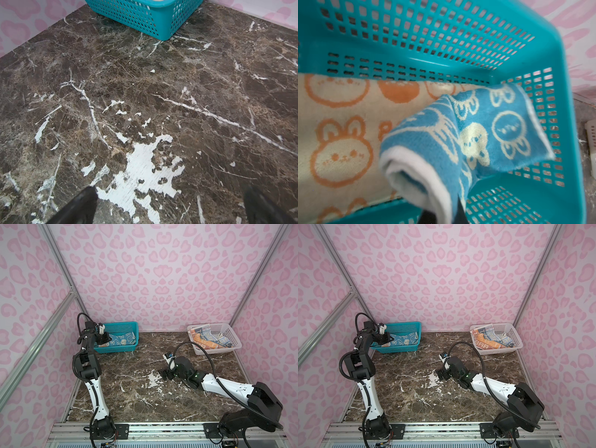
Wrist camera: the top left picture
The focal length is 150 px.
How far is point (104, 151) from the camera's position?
27.5 cm

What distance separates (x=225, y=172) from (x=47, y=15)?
0.659 meters

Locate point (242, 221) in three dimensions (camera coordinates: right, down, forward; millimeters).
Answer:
(124, 135, 189)

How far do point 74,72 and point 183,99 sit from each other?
10.29 inches

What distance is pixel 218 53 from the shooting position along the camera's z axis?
1.057ft

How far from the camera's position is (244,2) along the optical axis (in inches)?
15.04

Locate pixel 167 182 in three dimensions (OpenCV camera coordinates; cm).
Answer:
(3.0, 9.9, 23.1)

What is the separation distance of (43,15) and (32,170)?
47.0 cm

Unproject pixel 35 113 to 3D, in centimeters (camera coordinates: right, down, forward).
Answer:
(-22.8, 0.1, 34.5)

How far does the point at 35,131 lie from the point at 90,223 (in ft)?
0.959

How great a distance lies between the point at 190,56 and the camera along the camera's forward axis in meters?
0.334

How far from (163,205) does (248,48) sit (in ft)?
1.122

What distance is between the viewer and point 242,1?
38.3 cm

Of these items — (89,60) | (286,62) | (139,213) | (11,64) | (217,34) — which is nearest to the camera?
(139,213)

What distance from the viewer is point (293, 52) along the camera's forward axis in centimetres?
28.5

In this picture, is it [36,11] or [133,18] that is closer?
[133,18]

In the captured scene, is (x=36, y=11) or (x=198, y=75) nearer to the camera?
(x=198, y=75)

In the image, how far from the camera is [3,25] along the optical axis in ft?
1.589

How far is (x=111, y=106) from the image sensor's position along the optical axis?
0.315 m

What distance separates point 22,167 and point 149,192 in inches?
8.89

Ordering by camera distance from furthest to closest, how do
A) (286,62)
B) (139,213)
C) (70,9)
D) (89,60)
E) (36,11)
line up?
(70,9) → (36,11) → (89,60) → (286,62) → (139,213)

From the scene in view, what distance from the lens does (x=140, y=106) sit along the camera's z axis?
0.301 metres

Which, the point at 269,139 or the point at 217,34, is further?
the point at 217,34
